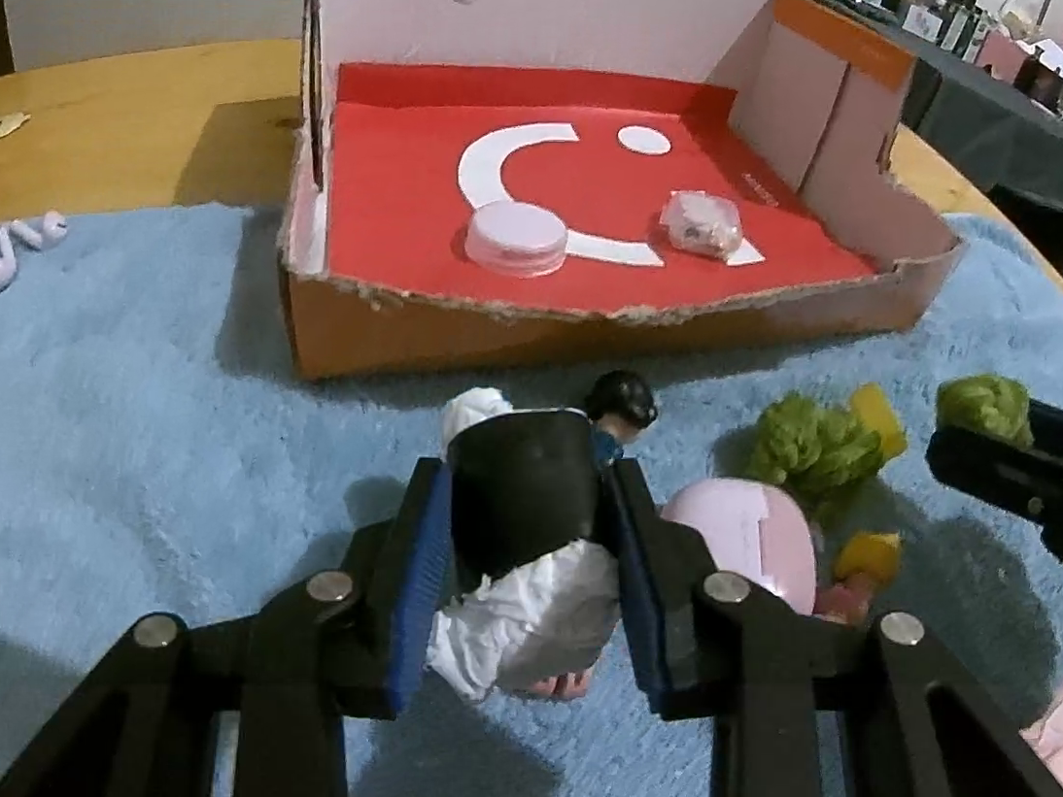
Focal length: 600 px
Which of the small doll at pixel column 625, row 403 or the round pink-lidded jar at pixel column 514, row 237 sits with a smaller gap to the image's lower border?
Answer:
The small doll.
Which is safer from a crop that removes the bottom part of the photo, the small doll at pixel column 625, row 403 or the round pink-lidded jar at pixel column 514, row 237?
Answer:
The round pink-lidded jar.
